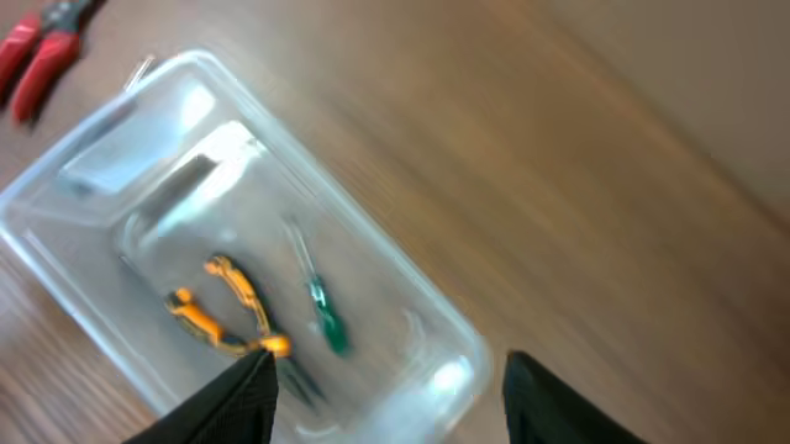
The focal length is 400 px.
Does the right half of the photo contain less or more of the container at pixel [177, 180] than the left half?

less

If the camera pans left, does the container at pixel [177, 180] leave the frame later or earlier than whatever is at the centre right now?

later

